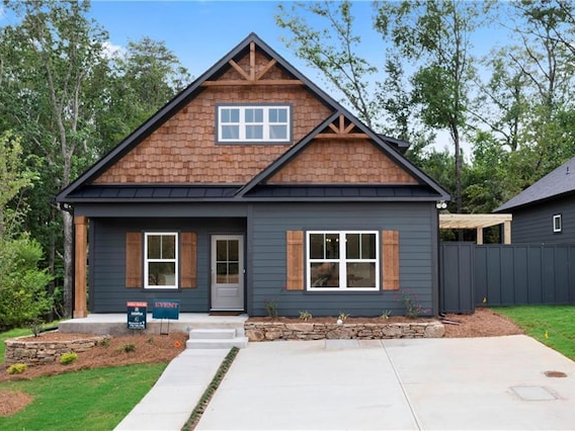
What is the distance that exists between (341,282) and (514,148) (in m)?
22.3

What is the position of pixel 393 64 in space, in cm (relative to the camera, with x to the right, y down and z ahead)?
(590, -844, 2874)

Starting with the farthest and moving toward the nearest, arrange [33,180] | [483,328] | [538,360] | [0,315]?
[33,180] → [0,315] → [483,328] → [538,360]

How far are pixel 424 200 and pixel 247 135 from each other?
463cm

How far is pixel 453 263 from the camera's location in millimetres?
12346

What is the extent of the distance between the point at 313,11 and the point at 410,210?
65.9 ft

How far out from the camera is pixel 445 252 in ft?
40.4

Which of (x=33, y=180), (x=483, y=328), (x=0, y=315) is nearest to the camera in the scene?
(x=483, y=328)

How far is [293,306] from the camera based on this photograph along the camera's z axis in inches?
452

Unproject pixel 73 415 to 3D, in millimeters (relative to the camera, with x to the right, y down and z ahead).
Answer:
(-2725, 2546, 6631)

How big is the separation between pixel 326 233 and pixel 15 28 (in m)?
18.5

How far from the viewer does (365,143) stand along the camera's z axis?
39.3ft

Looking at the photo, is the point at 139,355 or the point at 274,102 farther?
the point at 274,102

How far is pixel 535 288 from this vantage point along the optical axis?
45.0ft

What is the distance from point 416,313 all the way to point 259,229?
12.9 ft

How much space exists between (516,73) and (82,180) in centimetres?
2660

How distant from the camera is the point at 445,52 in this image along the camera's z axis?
27557mm

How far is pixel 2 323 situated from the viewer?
19598mm

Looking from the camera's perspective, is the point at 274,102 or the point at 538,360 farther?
the point at 274,102

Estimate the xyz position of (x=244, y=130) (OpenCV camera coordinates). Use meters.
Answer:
(-1.07, -2.13, 12.91)

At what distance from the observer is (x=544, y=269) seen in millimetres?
13724

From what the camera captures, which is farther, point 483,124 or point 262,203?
point 483,124

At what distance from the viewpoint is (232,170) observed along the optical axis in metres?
12.8
